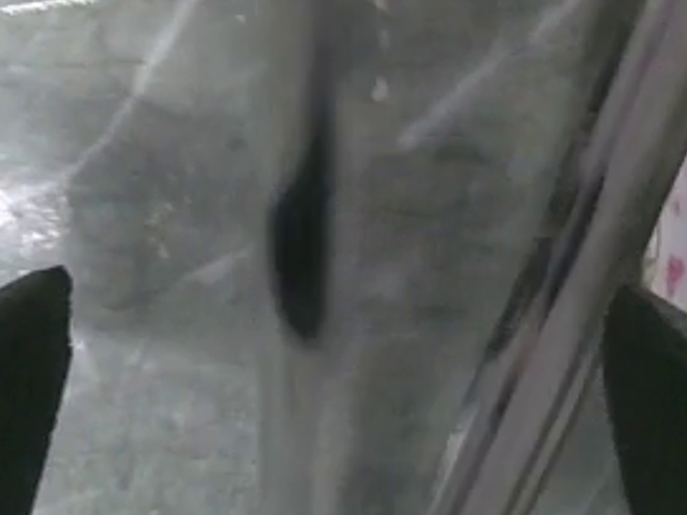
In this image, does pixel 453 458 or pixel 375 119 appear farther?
pixel 453 458

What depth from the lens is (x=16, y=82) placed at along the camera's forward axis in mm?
167

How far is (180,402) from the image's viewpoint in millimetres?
190

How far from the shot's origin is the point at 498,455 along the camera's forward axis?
19.7 cm

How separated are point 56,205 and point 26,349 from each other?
0.046 metres

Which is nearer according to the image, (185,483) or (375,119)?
(375,119)

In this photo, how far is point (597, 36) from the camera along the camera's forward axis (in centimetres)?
16.8

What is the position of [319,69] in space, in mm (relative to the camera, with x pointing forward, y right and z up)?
(168, -4, 32)

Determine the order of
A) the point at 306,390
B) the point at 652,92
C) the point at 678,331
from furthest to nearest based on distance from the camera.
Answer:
the point at 306,390, the point at 652,92, the point at 678,331

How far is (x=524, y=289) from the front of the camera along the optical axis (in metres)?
0.185

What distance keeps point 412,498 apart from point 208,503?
4.0cm

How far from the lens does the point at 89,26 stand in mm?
164

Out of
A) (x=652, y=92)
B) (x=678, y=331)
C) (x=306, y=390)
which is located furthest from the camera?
(x=306, y=390)

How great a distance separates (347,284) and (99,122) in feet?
0.172

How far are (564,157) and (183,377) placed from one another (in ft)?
0.266

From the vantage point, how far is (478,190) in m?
0.177

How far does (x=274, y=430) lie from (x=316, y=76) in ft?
0.226

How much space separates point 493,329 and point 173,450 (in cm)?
6.5

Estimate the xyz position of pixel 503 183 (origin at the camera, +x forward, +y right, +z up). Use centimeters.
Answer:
(17.7, 2.9, 1.4)

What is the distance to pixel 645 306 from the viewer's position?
0.424 ft

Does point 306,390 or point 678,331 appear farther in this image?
point 306,390

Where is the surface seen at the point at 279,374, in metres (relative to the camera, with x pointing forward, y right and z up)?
(0.189, -0.012, -0.022)

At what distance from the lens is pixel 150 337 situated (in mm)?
185
